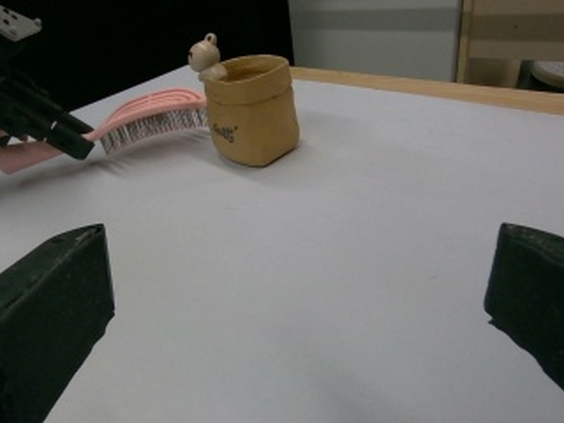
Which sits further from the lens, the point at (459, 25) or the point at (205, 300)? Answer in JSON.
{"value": "point at (459, 25)"}
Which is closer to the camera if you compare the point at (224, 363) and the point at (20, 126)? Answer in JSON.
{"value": "point at (224, 363)"}
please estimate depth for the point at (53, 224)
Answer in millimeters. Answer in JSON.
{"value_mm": 313}
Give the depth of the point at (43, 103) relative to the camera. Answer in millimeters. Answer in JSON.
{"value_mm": 371}
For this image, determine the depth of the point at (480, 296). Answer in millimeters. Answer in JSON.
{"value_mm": 191}
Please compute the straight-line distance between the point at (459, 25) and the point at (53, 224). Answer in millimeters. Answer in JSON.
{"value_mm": 1421}
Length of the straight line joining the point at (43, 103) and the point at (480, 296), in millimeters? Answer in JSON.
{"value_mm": 410}
